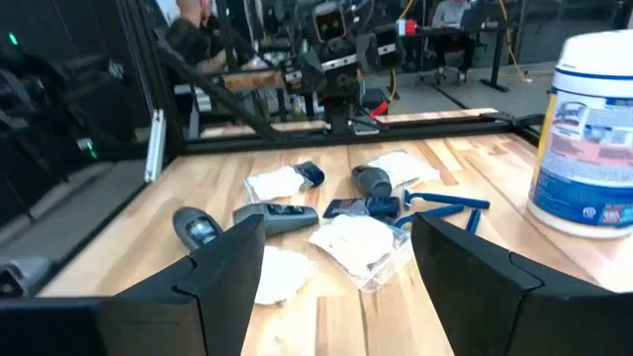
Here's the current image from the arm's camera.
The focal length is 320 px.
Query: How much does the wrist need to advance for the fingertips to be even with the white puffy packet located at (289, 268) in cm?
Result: 21.2 cm in the pointing direction.
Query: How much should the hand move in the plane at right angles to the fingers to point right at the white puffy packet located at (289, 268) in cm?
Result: 4.0 cm left and 17.3 cm down in the tool frame.
